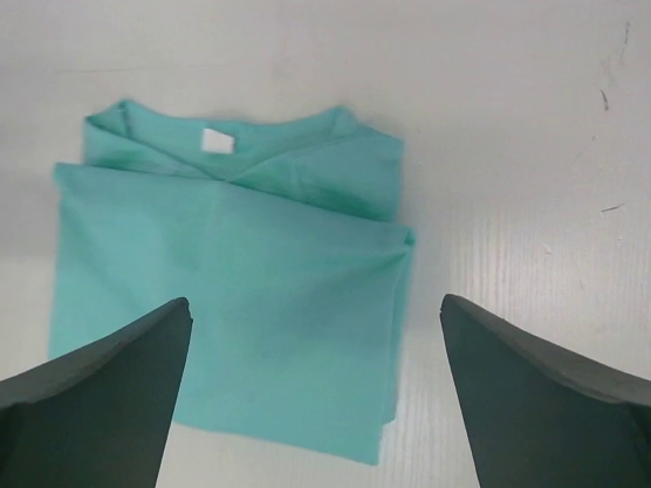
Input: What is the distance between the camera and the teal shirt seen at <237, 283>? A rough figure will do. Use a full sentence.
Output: From the viewpoint of this photo, the teal shirt seen at <237, 283> is 0.32 m away.
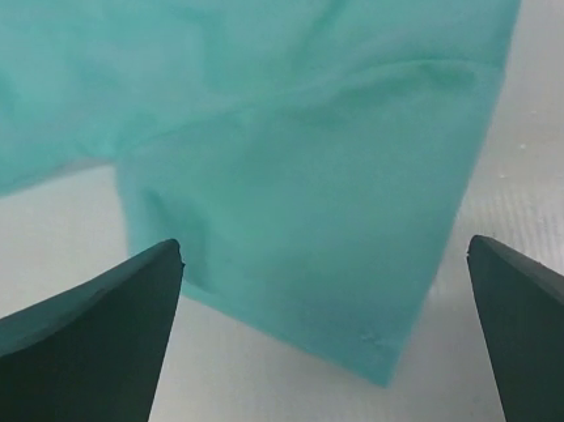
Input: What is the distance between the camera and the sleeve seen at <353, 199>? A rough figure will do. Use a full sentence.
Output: From the viewpoint of this photo, the sleeve seen at <353, 199> is 0.22 m away.
